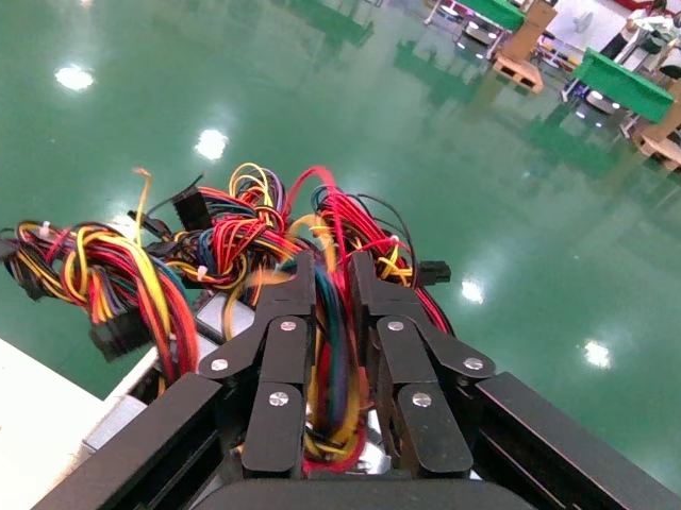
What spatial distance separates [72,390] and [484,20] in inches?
142.19

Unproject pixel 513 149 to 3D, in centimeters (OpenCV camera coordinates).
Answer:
(94.3, -58.3, 264.0)

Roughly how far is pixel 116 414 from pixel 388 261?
0.159 m

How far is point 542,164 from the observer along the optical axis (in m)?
2.664

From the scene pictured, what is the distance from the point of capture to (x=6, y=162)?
4.373ft

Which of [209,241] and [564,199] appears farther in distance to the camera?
[564,199]

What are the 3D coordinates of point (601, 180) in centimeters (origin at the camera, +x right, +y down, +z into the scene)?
(152.5, -44.1, 285.0)

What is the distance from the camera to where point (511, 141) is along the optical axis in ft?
8.836

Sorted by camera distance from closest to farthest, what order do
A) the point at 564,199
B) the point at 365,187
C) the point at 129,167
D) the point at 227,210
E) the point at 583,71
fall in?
the point at 227,210 < the point at 129,167 < the point at 365,187 < the point at 564,199 < the point at 583,71

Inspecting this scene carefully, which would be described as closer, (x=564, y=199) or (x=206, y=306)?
(x=206, y=306)

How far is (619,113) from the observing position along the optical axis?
376.0 cm

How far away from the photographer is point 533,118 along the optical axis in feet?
10.019

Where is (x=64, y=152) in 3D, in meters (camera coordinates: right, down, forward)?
(-0.903, -0.337, 1.444)

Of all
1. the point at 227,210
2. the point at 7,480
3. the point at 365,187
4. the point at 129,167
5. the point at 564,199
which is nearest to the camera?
the point at 227,210

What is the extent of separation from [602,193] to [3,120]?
9.458 feet

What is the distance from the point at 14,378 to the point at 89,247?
0.384 metres

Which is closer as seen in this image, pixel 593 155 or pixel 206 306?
pixel 206 306

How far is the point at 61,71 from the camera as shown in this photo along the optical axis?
168.9 cm

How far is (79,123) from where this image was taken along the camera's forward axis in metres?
1.551

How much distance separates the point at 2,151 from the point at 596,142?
334.0cm

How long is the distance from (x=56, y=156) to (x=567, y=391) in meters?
1.851

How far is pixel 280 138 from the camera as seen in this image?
1.904m

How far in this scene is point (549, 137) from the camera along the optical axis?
9.673 feet
